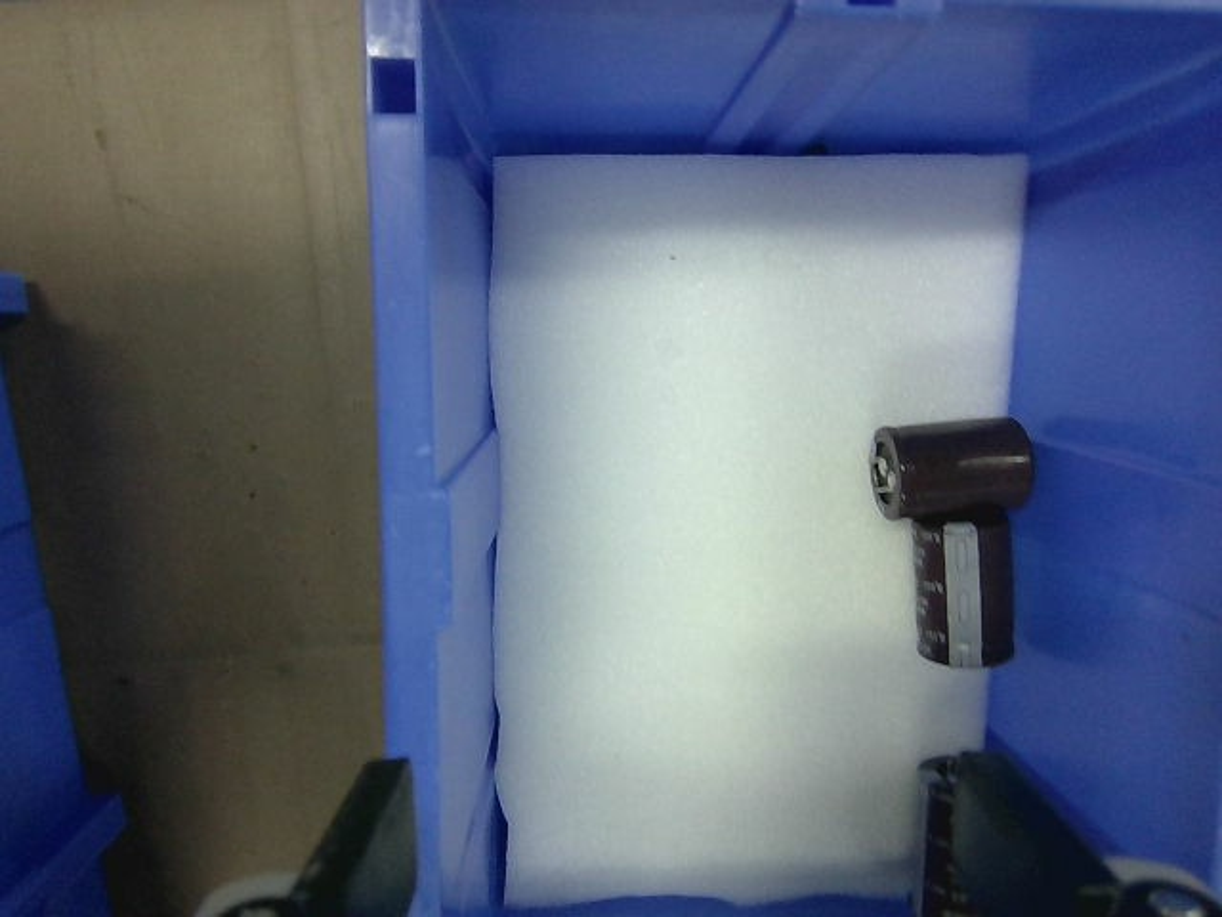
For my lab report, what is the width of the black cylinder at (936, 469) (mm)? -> ~28 millimeters
